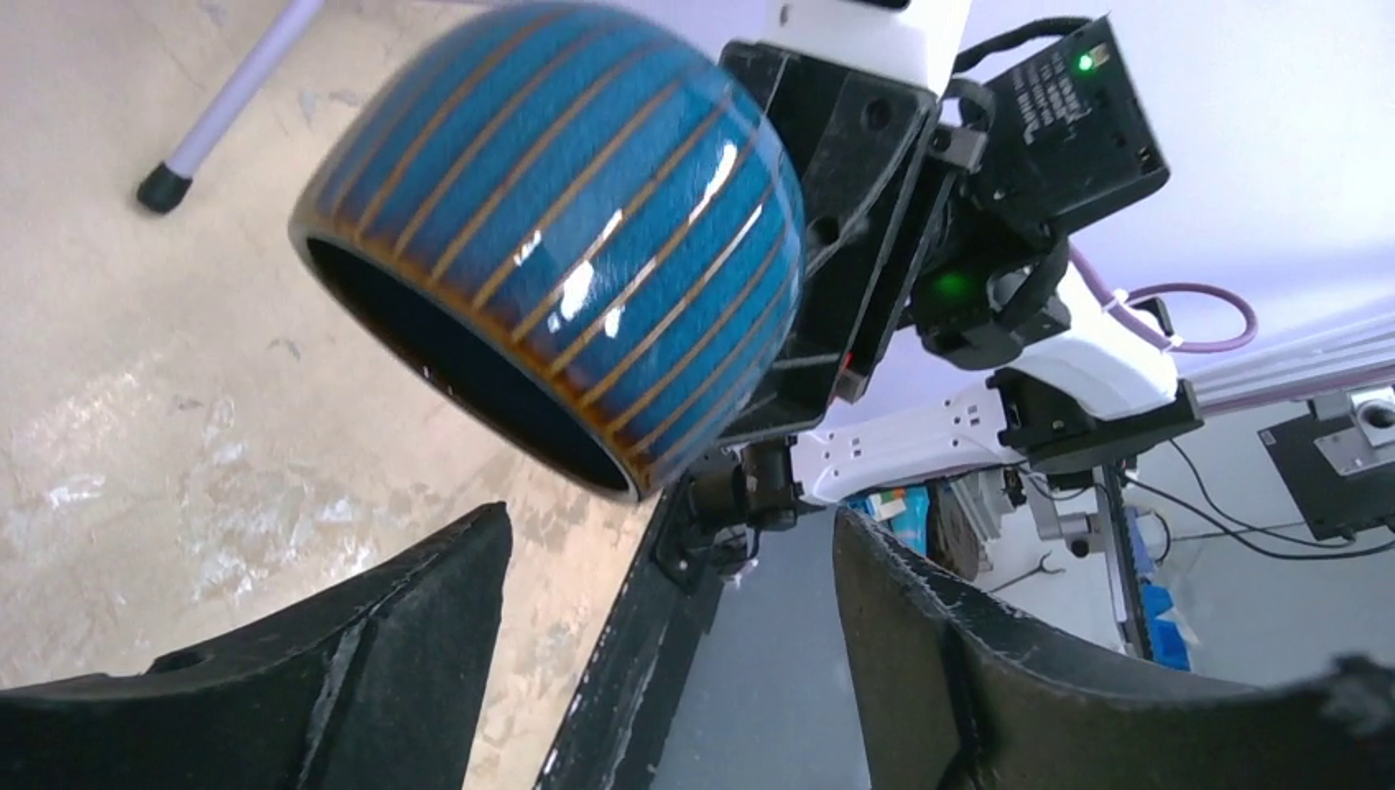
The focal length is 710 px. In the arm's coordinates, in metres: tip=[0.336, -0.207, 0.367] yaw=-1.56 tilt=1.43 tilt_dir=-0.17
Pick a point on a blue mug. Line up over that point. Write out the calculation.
Blue mug: pixel (550, 218)
Spot straight below the gripper: (105, 665)
Error right in the image ~ -0.062 m (measured parallel to the ground, though from here the point appears right of the landing spot)
Error up in the image ~ 0.020 m
Image right, in the arm's axes = (cos(yaw), sin(yaw)) = (cos(-1.56), sin(-1.56)) = (0.011, -1.000)
Image up, in the arm's axes = (-sin(yaw), cos(yaw)) = (1.000, 0.011)
Move = error right * image right + error up * image up = -0.062 * (0.011, -1.000) + 0.020 * (1.000, 0.011) = (0.019, 0.062) m
Target = tip + move = (0.336, -0.207) + (0.019, 0.062) = (0.355, -0.145) m
Length of the move = sqrt(0.019**2 + 0.062**2) = 0.065 m
Lined up before the move (within 0.02 m)? 0.065 >= 0.02, so no
